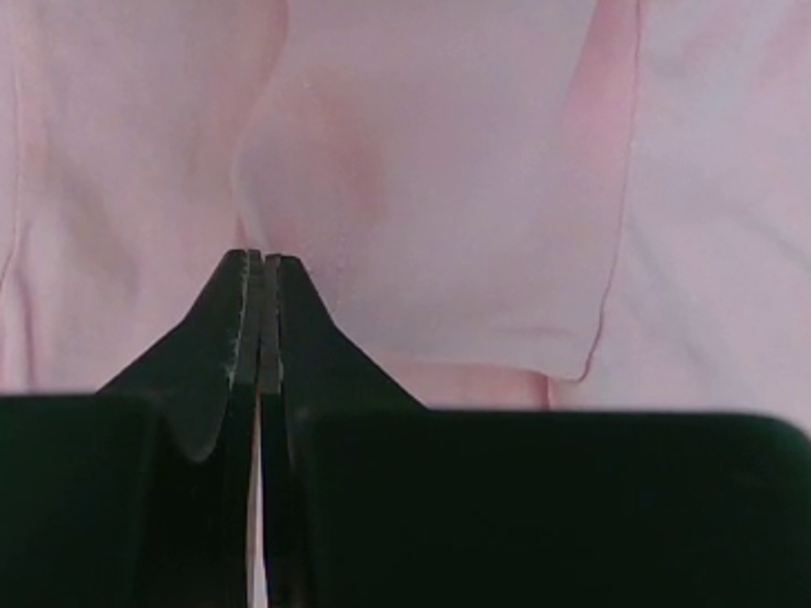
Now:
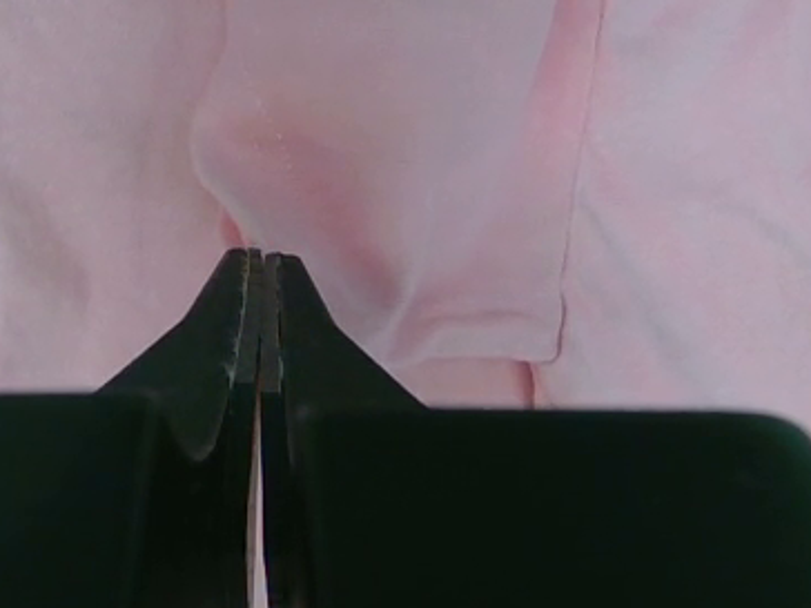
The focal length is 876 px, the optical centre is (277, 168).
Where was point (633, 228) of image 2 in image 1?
[654, 241]
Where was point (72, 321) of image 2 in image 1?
[122, 310]
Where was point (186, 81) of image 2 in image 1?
[236, 88]
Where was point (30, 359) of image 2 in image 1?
[81, 344]
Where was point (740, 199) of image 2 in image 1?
[757, 217]
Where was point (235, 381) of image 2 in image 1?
on the gripper
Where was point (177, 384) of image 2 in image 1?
on the gripper
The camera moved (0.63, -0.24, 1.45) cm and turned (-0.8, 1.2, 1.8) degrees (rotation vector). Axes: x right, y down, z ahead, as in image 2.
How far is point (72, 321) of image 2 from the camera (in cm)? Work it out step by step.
Same point in image 1: (122, 310)
Lens distortion: small
With the camera's turn undone = (122, 310) rotated by (0.8, -1.2, -1.8) degrees = (108, 303)
Shift in x = 108 − 72 = 36 px
Pixels from centre = 108 − 277 = -169 px
Depth = (focal length × move right − pixels from centre × move ahead) ÷ shift = (876 × 0.63 − (-169) × 1.45) ÷ 36 = (551.88 − (-245.05)) ÷ 36 = 796.93 ÷ 36 = 22.1 cm
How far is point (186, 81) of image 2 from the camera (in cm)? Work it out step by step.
Same point in image 1: (236, 88)
Lens distortion: small
With the camera's turn undone = (236, 88) rotated by (0.8, -1.2, -1.8) degrees = (215, 77)
Shift in x = 215 − 186 = 29 px
Pixels from centre = 215 − 277 = -62 px
Depth = (focal length × move right − pixels from centre × move ahead) ÷ shift = (876 × 0.63 − (-62) × 1.45) ÷ 29 = (551.88 − (-89.9)) ÷ 29 = 641.78 ÷ 29 = 22.1 cm
